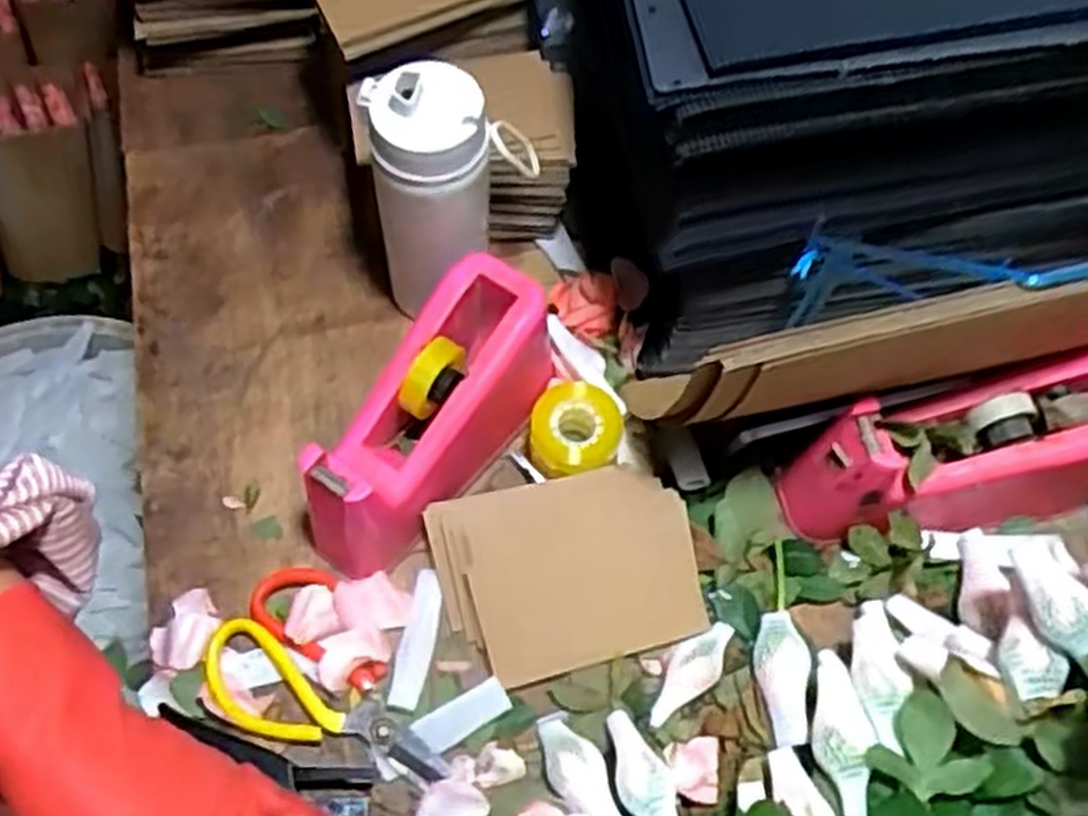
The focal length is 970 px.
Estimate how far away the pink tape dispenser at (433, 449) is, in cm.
62.1
